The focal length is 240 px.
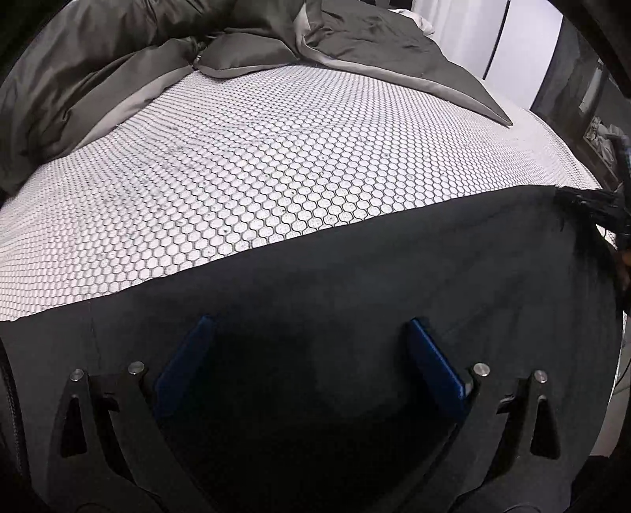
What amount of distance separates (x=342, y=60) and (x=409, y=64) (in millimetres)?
152

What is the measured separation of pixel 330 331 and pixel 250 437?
6.7 cm

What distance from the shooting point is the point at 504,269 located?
0.139m

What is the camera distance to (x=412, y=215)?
0.538 feet

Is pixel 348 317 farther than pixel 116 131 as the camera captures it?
No

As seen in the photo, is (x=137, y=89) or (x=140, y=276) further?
(x=137, y=89)

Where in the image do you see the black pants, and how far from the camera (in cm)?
(355, 284), 13.2 cm

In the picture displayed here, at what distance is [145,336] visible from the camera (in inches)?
4.27

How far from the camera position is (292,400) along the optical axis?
3.85 inches

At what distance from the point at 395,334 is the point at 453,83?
56.0 centimetres

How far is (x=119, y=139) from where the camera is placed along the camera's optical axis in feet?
0.805

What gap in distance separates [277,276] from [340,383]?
66mm

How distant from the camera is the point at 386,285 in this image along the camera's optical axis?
0.132 m

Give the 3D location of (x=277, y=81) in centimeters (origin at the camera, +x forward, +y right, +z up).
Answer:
(34.1, -5.4, 29.1)

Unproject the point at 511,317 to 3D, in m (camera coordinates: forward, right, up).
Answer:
(0.118, 0.137, -0.044)

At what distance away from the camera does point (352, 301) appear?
0.127 m

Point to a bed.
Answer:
(276, 190)

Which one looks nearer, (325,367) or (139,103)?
(325,367)

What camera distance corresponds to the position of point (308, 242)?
0.481ft
